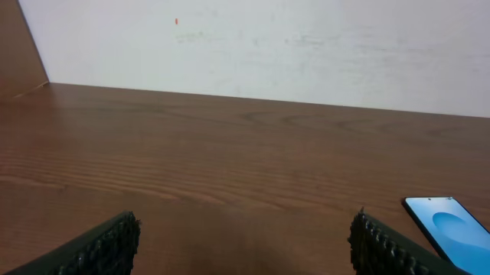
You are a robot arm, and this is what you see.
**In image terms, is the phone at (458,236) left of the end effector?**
No

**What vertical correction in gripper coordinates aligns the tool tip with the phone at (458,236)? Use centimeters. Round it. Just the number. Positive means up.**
-16

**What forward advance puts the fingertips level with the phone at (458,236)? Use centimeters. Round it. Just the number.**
14

